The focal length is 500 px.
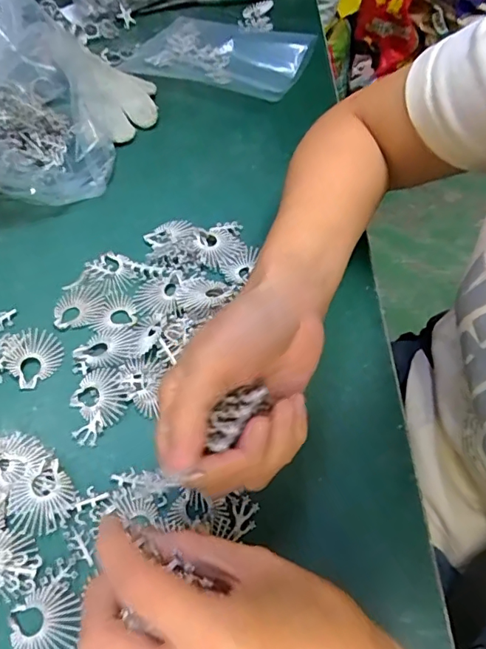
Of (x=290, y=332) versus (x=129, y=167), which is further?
(x=129, y=167)

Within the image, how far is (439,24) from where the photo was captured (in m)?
1.526

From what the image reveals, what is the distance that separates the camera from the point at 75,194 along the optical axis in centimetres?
47.3

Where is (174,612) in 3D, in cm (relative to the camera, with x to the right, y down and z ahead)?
(-2.3, 9.5, 16.5)

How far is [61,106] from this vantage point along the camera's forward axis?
531mm

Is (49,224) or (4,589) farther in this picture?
(49,224)

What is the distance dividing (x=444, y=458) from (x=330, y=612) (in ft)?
0.828

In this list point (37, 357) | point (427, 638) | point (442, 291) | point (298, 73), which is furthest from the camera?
point (442, 291)

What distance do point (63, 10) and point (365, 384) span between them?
0.632 m

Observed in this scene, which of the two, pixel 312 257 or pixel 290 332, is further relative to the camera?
pixel 312 257

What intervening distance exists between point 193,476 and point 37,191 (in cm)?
34.9

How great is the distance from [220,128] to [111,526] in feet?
1.488

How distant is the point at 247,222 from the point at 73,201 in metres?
0.165

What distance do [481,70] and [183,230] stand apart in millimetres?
255

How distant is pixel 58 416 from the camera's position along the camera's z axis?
0.357 metres

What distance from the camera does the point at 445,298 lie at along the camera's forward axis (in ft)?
4.397

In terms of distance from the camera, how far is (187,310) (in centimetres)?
38.9

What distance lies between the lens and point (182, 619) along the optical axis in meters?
0.164

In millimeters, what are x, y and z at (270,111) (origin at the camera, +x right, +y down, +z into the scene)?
(31, -237, 554)

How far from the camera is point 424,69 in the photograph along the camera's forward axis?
31.9 centimetres

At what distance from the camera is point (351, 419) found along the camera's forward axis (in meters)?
0.357

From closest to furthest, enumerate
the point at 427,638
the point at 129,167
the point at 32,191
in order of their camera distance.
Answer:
1. the point at 427,638
2. the point at 32,191
3. the point at 129,167

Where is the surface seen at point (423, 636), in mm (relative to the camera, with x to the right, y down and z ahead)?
(102, 176, 282)
